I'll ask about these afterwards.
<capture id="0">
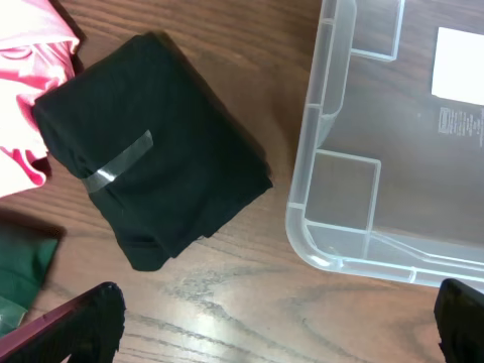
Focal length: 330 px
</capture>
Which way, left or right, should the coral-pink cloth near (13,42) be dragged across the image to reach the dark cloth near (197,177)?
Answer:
right
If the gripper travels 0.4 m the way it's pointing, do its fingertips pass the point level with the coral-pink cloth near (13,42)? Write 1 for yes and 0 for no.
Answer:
1
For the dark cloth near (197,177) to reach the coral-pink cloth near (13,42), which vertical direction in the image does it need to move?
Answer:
up
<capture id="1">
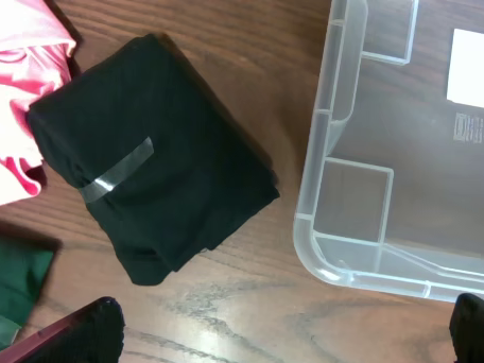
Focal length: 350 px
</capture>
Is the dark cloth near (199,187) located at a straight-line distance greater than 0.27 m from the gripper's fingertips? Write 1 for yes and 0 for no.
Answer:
0
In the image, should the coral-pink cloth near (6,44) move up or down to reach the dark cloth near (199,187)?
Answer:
down
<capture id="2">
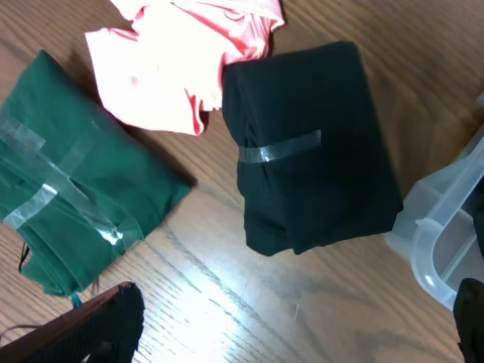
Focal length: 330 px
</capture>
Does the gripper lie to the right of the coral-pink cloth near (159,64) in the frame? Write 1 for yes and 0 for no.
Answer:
1
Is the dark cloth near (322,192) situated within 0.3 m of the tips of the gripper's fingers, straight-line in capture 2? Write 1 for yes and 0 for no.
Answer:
1
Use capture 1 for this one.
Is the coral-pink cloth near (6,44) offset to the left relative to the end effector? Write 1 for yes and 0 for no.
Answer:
1
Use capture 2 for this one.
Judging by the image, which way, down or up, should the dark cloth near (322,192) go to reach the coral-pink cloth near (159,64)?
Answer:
up
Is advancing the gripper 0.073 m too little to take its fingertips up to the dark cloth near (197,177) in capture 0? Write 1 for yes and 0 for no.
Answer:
1
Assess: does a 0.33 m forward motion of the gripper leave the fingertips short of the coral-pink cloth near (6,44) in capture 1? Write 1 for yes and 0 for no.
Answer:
0
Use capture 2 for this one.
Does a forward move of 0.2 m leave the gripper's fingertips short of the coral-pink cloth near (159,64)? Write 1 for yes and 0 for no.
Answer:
1
